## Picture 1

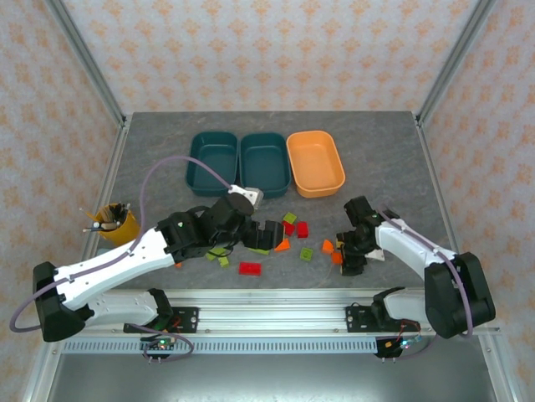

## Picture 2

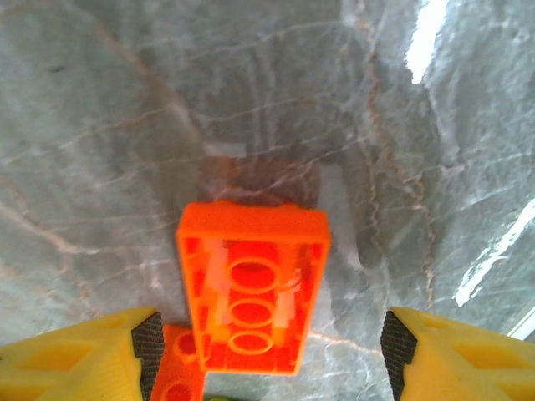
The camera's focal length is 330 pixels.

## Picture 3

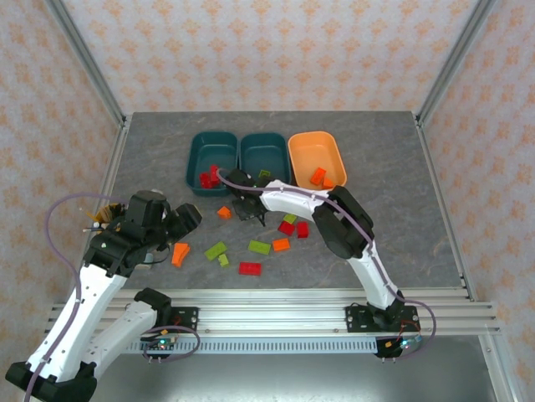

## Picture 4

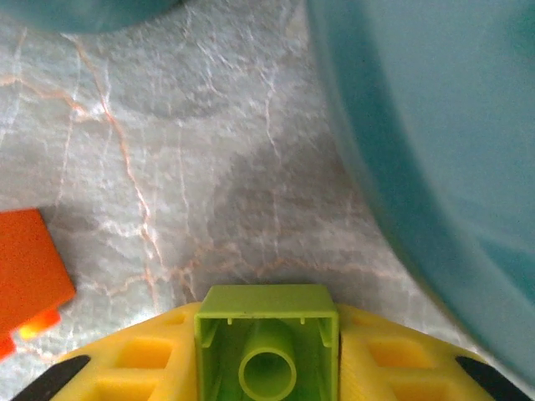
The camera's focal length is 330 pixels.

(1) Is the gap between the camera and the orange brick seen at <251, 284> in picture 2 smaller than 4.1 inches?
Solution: yes
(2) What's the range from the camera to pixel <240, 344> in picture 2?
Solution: about 4.0 inches
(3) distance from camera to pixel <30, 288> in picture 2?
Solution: about 4.1 inches
